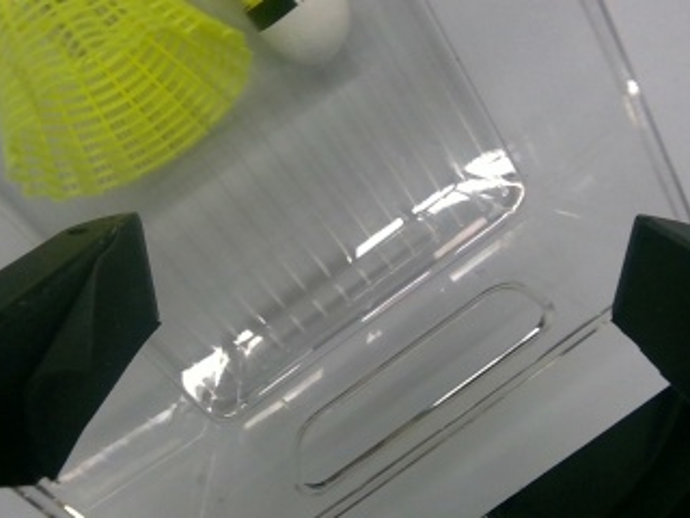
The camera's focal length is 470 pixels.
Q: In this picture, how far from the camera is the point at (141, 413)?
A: 7.2 inches
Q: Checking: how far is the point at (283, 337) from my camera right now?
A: 7.2 inches
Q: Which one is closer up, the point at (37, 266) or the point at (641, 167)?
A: the point at (37, 266)
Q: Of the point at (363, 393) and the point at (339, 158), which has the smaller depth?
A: the point at (339, 158)
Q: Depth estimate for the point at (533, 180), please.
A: 7.1 inches
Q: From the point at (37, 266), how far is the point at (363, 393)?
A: 5.8 inches
